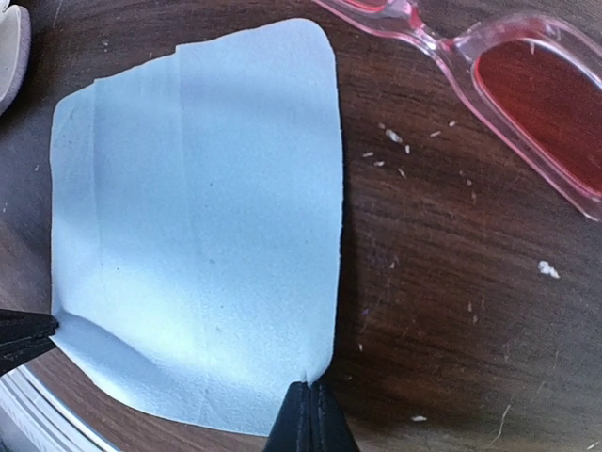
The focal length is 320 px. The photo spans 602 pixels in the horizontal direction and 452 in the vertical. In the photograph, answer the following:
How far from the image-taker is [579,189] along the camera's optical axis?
0.070 meters

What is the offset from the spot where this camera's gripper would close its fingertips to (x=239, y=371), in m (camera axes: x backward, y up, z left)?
(-0.007, 0.004, 0.024)

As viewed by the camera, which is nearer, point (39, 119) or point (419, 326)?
point (419, 326)

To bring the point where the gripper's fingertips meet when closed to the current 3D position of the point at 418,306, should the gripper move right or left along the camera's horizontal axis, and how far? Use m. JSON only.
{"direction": "right", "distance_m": 0.031}

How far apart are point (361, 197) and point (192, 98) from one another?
0.064 metres

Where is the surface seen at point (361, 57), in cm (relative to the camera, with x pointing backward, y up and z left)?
(-8.3, 4.8, -1.6)

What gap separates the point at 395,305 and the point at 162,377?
91mm

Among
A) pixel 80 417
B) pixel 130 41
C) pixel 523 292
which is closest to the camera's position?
pixel 523 292

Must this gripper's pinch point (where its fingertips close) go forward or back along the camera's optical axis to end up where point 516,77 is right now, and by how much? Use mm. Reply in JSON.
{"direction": "back", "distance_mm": 20}

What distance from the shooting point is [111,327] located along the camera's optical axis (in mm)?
114

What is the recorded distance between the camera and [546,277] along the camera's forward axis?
7.6 cm

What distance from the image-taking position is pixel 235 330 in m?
0.099

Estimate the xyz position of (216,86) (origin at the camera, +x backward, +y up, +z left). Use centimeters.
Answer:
(-9.3, 4.4, 2.8)

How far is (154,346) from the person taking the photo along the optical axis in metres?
0.108

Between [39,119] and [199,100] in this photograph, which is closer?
[199,100]

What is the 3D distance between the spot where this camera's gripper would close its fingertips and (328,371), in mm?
10

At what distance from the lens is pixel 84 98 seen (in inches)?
4.32

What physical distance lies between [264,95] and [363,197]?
4.2cm

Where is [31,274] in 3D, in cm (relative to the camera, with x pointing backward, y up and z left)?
(-13.7, -3.0, 16.0)

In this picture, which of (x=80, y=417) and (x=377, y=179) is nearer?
(x=377, y=179)

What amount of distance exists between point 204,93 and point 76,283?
0.337ft

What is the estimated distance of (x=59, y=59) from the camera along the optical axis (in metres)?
0.114

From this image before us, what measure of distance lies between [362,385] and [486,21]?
0.397 feet

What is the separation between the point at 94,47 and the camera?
0.350 feet

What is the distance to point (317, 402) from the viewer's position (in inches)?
3.15

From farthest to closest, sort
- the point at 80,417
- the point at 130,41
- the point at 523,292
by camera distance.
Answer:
1. the point at 80,417
2. the point at 130,41
3. the point at 523,292

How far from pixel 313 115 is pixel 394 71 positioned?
2.7cm
